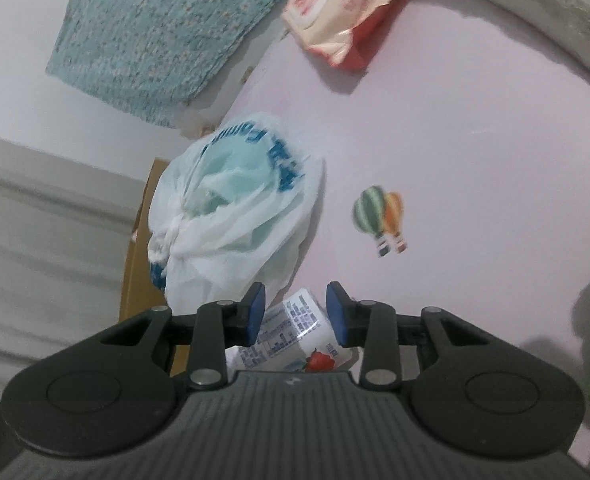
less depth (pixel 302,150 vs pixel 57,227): pixel 302,150
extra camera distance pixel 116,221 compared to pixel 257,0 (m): 0.35
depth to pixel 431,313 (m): 0.09
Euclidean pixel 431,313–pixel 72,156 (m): 1.79
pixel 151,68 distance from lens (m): 1.45
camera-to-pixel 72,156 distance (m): 1.27
